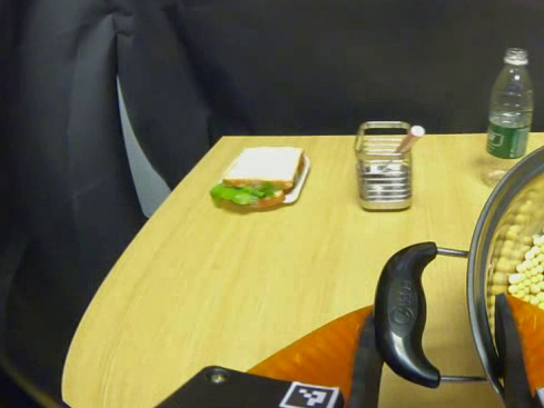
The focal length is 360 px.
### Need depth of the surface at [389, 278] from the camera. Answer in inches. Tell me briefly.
Its depth is about 5.4 inches.

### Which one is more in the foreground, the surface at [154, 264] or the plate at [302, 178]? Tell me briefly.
The surface at [154, 264], it seems.

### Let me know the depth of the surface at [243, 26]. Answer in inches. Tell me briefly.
I'd estimate 26.4 inches.

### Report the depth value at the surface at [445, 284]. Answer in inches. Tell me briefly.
The surface at [445, 284] sits about 13.0 inches away.

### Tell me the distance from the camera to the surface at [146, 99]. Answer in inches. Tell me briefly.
Its depth is about 33.2 inches.

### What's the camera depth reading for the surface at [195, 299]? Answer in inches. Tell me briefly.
Its depth is about 16.0 inches.

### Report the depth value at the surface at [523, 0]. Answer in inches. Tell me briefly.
Its depth is about 16.6 inches.

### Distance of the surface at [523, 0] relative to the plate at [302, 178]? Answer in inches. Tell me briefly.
It comes to 21.6 inches.

